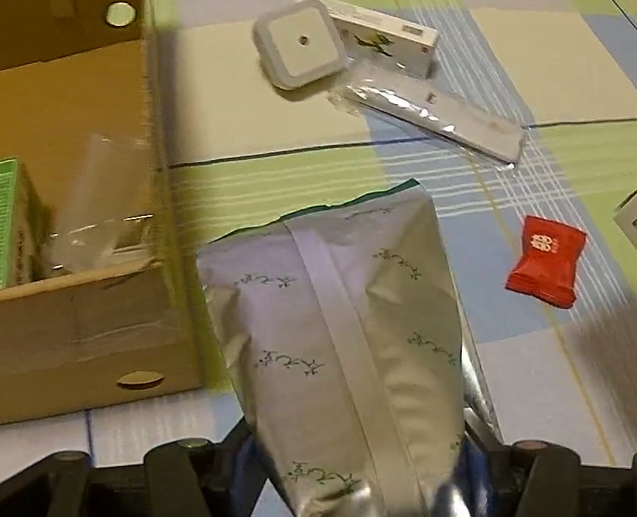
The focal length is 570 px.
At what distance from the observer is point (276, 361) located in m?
0.129

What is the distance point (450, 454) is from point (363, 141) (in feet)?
1.084

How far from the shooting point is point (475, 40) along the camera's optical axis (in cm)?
50.4

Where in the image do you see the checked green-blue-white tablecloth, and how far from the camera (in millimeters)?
[590,49], 520 millimeters

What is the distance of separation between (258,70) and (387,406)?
38.9 cm

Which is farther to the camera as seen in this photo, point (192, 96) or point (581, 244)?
point (192, 96)

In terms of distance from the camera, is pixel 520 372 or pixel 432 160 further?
pixel 432 160

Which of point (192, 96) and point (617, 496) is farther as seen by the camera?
point (192, 96)

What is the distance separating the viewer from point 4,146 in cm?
39.6

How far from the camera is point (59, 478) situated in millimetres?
85

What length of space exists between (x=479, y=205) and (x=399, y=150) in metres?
0.073

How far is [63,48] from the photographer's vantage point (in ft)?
1.464

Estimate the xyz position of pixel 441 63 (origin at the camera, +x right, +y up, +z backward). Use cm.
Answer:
(10.7, 17.6, -47.9)

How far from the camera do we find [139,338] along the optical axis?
234 millimetres

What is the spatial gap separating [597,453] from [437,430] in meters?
0.234

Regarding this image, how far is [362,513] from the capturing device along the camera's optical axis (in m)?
0.110

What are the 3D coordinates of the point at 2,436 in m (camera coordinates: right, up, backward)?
(-0.184, -0.100, -0.278)

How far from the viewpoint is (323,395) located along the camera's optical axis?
0.404ft
